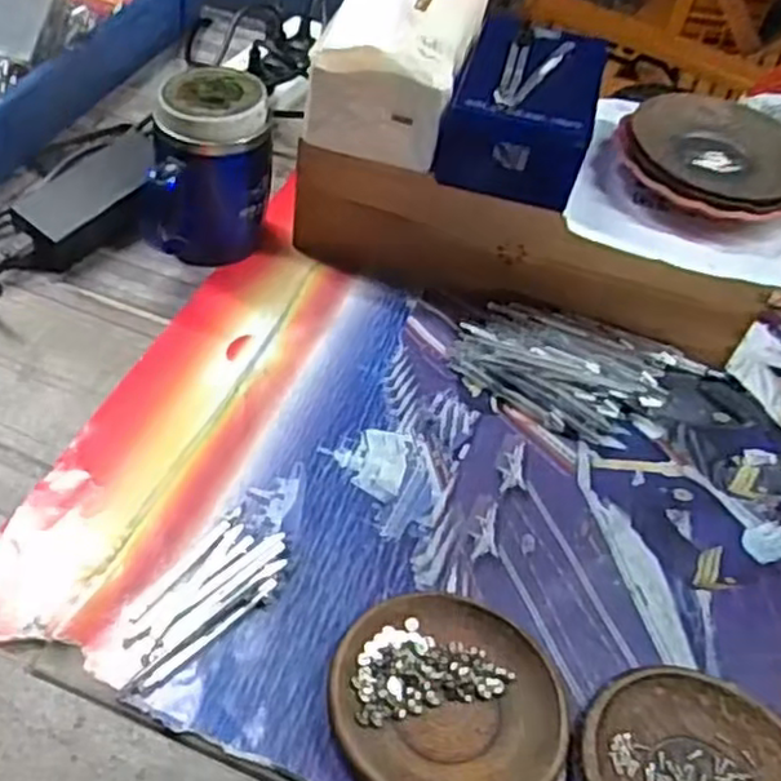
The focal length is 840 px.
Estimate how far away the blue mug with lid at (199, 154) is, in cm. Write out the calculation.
Opposite edges: (220, 66), (198, 266)
Actual size: about 15.1 cm
Size in the image = sqrt((220 - 198)^2 + (266 - 66)^2) = 201 px
Distance from the camera = focal length * actual size / size in the image = 840 * 15.1 / 201 = 63.1 cm
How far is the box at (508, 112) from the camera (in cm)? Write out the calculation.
Opposite edges: (542, 28), (497, 198)
Actual size: about 12.4 cm
Size in the image = sqrt((542 - 497)^2 + (198 - 28)^2) = 176 px
Distance from the camera = focal length * actual size / size in the image = 840 * 12.4 / 176 = 59.2 cm
